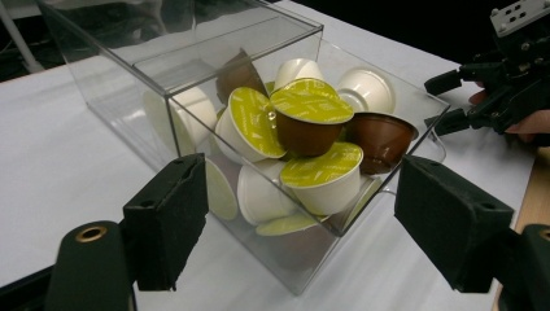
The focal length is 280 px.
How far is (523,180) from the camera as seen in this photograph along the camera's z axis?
32.6 centimetres

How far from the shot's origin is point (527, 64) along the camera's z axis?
0.300 m

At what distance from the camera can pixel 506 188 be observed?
31.5 cm

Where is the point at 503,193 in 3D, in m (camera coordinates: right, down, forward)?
(0.254, 0.042, 0.310)

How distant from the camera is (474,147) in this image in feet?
1.182

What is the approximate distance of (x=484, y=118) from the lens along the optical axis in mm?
325

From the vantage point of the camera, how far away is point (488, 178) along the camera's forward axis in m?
0.324

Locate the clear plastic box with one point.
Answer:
(195, 97)

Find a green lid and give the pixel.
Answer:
(322, 176)

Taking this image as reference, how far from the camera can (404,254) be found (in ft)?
0.898

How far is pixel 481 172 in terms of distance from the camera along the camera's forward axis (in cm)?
33.0
